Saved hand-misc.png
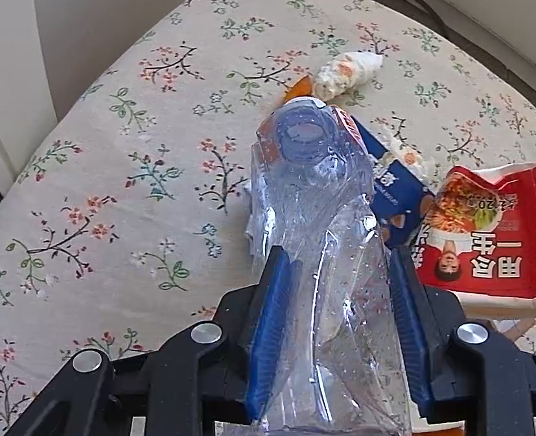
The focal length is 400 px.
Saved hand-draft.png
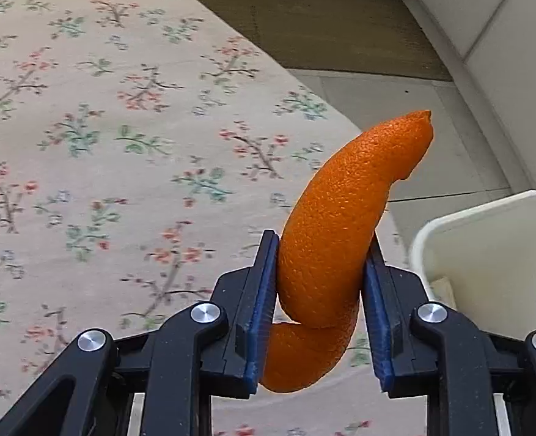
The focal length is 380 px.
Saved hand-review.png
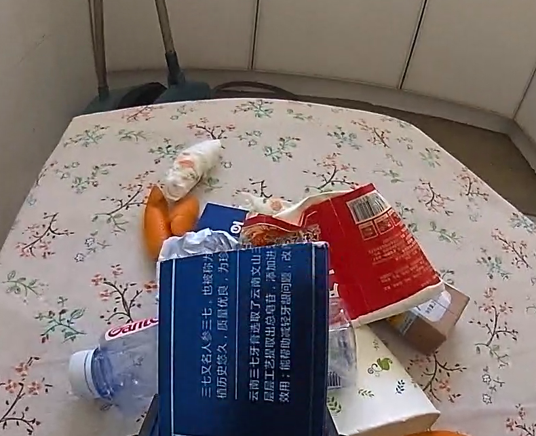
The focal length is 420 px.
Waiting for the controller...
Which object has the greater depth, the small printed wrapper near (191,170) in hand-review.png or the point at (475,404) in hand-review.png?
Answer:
The small printed wrapper near (191,170) in hand-review.png is farther.
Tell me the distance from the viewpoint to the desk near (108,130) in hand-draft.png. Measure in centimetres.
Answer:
That's 26.8 centimeters.
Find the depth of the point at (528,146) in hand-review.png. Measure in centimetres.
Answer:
110.1 centimeters.
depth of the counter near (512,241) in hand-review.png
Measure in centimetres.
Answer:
It's roughly 41.9 centimeters from the lens.
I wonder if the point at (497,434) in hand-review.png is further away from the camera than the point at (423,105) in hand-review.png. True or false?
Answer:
false
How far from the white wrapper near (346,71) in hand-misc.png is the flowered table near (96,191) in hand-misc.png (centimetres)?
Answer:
Straight line: 21.7 centimeters.
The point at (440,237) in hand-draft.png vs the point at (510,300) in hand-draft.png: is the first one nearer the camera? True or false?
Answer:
true
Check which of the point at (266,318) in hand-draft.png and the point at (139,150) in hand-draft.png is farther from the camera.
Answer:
The point at (139,150) in hand-draft.png is deeper.
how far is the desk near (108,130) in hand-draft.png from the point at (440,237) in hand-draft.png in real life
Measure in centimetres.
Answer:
Straight line: 28.4 centimeters.
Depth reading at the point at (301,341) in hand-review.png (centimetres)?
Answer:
9.2 centimeters or so.
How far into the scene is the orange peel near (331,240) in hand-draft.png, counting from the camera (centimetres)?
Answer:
The orange peel near (331,240) in hand-draft.png sits about 10.3 centimeters away.
